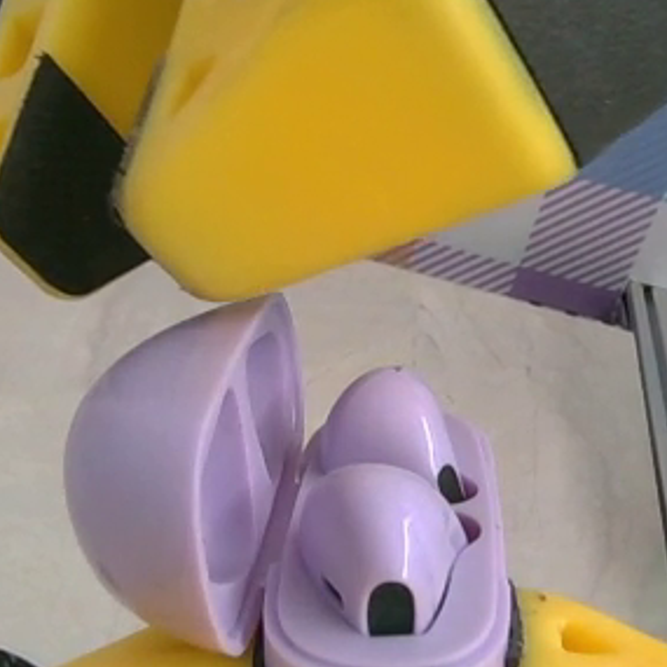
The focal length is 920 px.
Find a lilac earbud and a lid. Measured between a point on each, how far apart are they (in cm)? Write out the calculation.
Lilac earbud: at (382, 537), depth ≈ 6.8 cm
Lid: at (186, 441), depth ≈ 6.7 cm
Difference across the image ≈ 1.6 cm
Depth difference = 6.8 - 6.7 = 0.1 cm
Distance = √(difference across the image² + depth difference²) = √(1.6² + 0.1²) = 1.6 cm
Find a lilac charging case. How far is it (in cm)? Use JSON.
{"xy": [258, 518], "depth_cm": 8.0}
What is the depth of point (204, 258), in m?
0.085
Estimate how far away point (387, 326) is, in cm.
63.0
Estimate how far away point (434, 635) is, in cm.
6.8
